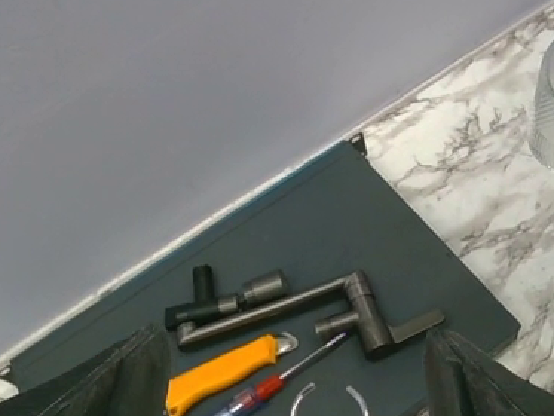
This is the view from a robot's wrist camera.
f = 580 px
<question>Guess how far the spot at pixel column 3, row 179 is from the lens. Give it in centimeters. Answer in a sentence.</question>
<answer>Measured from the camera, the spot at pixel column 3, row 179 is 55 centimeters away.</answer>
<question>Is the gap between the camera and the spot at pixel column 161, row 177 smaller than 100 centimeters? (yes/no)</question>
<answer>Yes</answer>
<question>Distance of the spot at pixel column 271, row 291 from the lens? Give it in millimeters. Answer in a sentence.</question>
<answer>The distance from the camera to the spot at pixel column 271, row 291 is 560 millimeters.</answer>
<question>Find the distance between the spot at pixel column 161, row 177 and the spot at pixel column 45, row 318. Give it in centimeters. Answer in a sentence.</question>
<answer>The 3D distance between the spot at pixel column 161, row 177 and the spot at pixel column 45, row 318 comes to 22 centimeters.</answer>
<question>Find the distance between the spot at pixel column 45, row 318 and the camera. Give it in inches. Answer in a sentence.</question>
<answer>The spot at pixel column 45, row 318 sits 27 inches from the camera.</answer>
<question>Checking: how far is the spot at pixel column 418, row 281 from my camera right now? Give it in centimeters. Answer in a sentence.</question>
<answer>Along the camera's viewing axis, the spot at pixel column 418, row 281 is 55 centimeters out.</answer>
